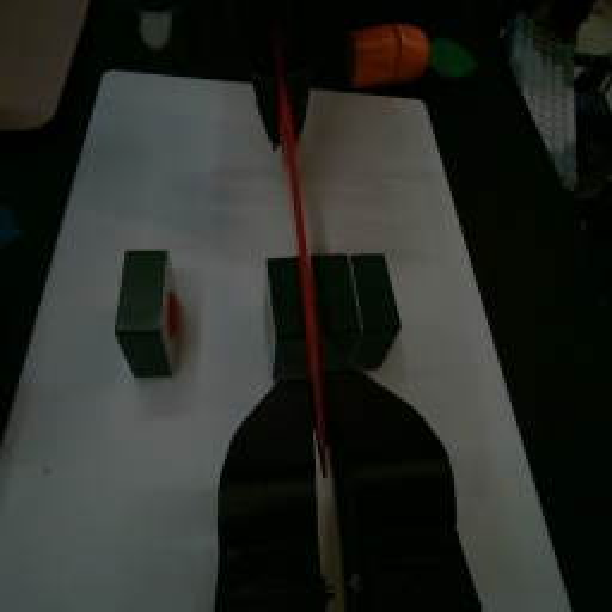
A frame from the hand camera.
By my estimate, the spot at pixel (249, 111) is 26.7cm from the camera.
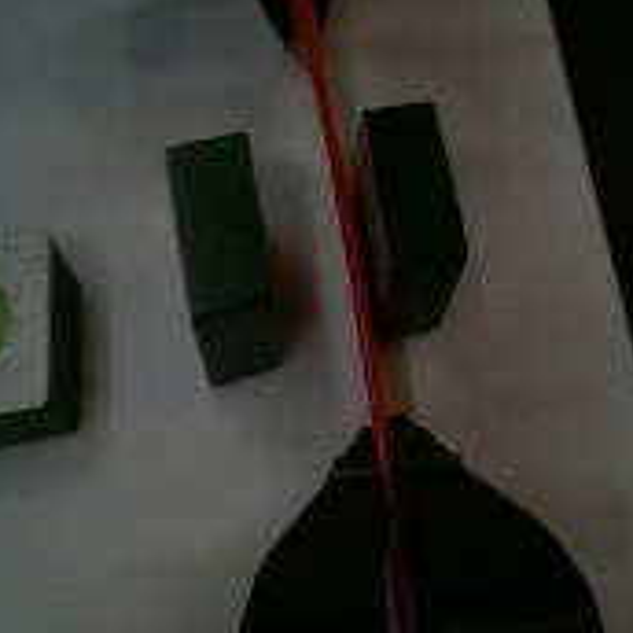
By my estimate, the spot at pixel (292, 296) is 16.2cm from the camera.
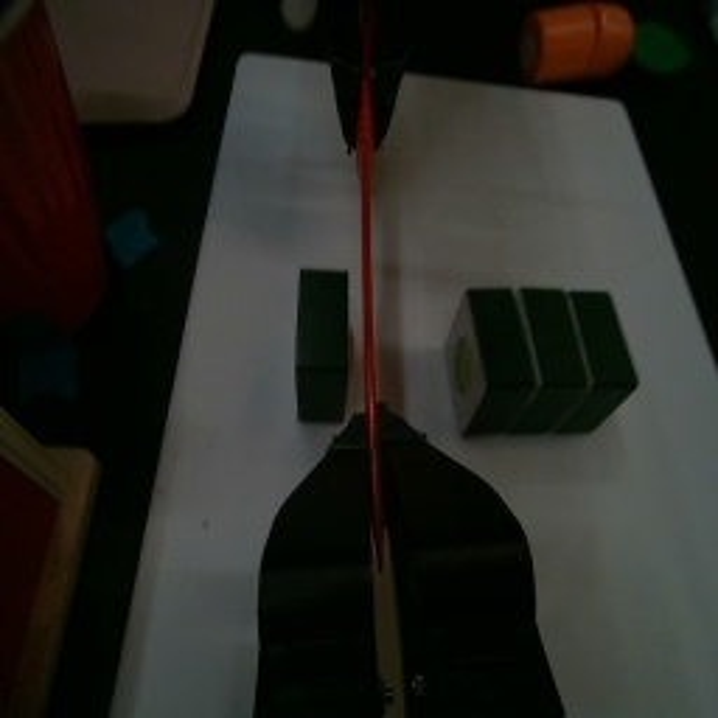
By my estimate, the spot at pixel (335, 298) is 16.1cm from the camera.
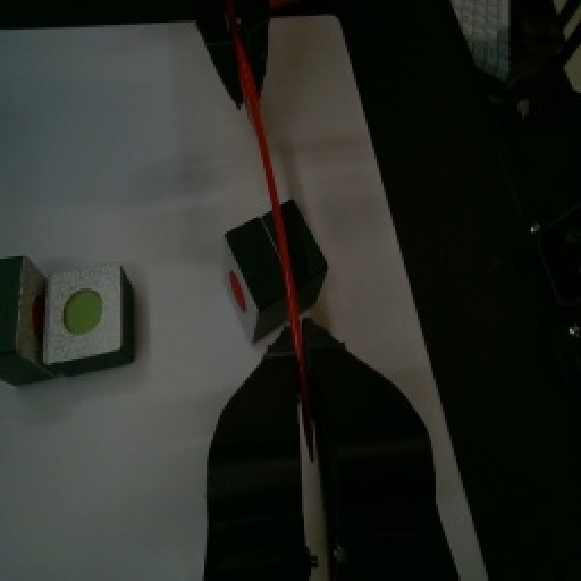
By my estimate, the spot at pixel (198, 477) is 17.0cm from the camera.
